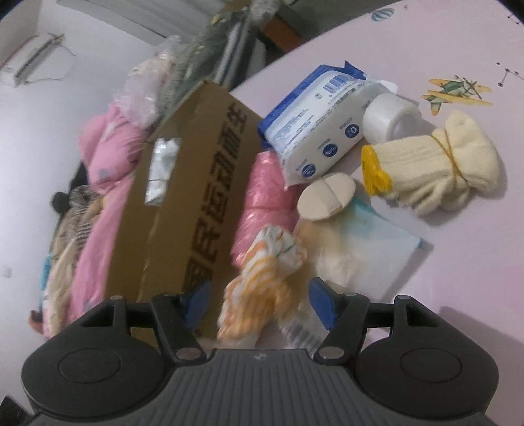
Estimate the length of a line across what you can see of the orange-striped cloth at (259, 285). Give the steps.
True size ≈ 4.4 cm
Edge pixels: (232, 279), (292, 293)
Apparent size = √((292 - 232)² + (293 - 279)²) = 62 px
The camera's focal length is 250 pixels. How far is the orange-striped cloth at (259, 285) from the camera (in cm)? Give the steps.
Distance = focal length × true size / apparent size = 250 × 4.4 / 62 = 17.7 cm
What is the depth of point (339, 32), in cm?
27.2
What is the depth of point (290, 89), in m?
0.31
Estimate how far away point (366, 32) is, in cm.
23.1
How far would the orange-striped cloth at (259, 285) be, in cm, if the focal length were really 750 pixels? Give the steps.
Distance = focal length × true size / apparent size = 750 × 4.4 / 62 = 53.2 cm
